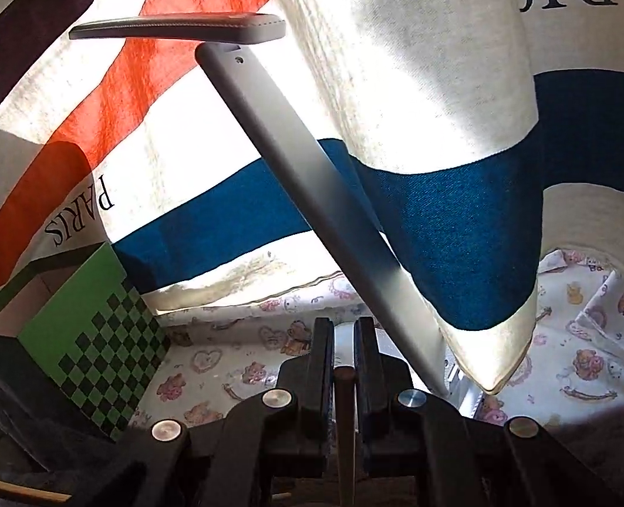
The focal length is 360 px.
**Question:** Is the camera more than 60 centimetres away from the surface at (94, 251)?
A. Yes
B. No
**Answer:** B. No

